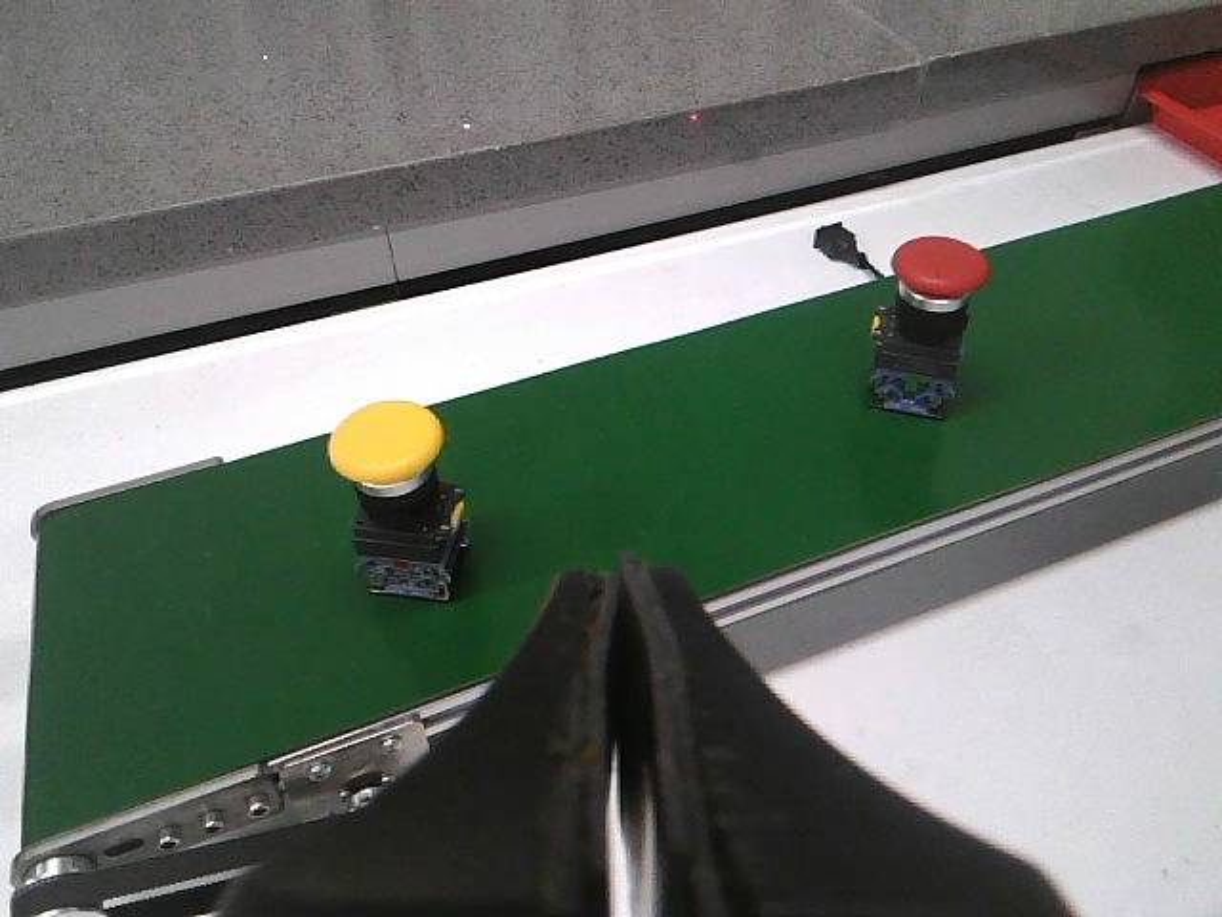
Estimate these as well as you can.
If this image were projected onto a see-through screen, is the yellow button at 388,440 on the right or left for viewers behind the screen?
right
If the arm must stay on the far side of the red button at 936,266 from the yellow button at 388,440, which side of the red button at 936,266 should it be on, left or right?
right
